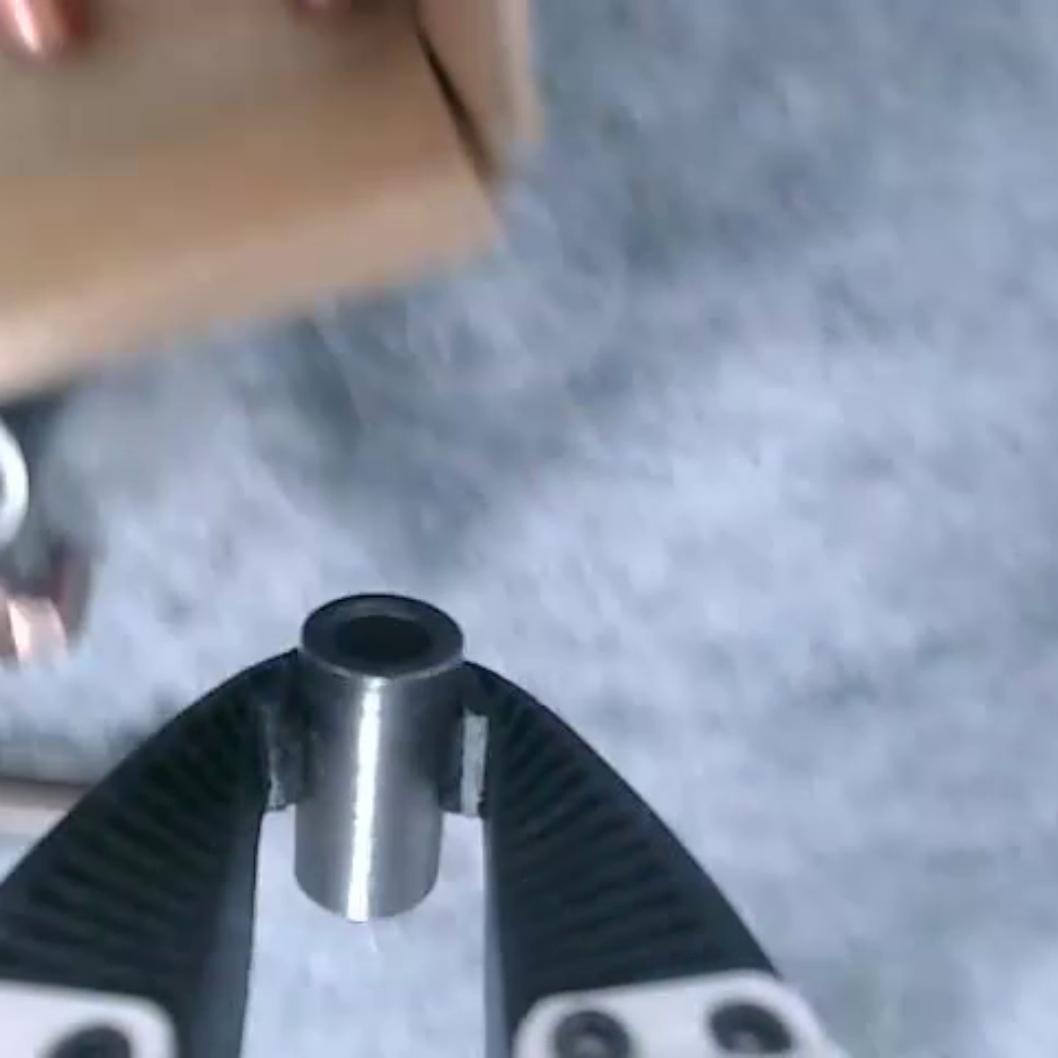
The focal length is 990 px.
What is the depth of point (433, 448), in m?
0.130
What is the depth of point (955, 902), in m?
0.197
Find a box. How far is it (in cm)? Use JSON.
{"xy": [93, 245], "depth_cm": 8.3}
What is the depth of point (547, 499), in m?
0.136
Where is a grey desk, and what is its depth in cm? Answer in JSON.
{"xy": [862, 441], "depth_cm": 13.5}
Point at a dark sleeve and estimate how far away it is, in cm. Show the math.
Location: (373, 761)
Edge pixels: (369, 595), (385, 917)
Size in the image = √((385 − 369)² + (917 − 595)²) = 322 px
True size ≈ 3.9 cm
Distance from the camera = focal length × true size ÷ size in the image = 990 × 3.9 ÷ 322 = 12.0 cm
